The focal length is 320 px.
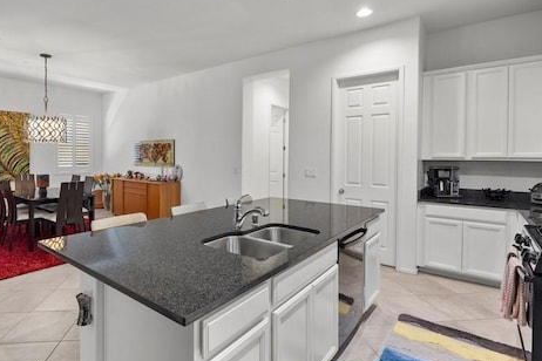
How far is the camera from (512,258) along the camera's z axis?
2163 millimetres

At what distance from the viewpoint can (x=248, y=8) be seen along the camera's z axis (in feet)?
10.4

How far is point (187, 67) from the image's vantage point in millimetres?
5233

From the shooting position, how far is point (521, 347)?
2470 millimetres

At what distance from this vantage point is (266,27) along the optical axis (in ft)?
12.0

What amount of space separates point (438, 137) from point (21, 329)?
14.2ft

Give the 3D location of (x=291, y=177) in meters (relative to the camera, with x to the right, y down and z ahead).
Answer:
(0.25, -0.06, 4.47)

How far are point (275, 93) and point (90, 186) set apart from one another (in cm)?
348

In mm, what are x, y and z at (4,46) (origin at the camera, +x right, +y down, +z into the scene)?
(-3714, -1865, 3865)

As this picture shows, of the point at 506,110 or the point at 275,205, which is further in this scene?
the point at 506,110

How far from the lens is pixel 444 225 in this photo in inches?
140

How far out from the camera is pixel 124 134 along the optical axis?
6846mm

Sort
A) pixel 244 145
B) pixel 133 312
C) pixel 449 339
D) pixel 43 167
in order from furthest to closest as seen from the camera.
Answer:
pixel 43 167 → pixel 244 145 → pixel 449 339 → pixel 133 312

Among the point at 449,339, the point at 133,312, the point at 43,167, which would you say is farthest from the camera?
the point at 43,167

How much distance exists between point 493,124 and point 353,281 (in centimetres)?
247

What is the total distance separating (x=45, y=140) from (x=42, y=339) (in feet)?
11.4

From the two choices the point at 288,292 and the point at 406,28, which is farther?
the point at 406,28

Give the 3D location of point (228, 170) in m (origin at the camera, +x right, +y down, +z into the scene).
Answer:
(-0.75, -0.18, 5.26)

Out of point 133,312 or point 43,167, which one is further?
point 43,167

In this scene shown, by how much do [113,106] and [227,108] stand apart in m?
3.59

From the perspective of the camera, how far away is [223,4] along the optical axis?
3.03 metres

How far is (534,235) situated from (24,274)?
4362 millimetres

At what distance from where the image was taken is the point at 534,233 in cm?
215
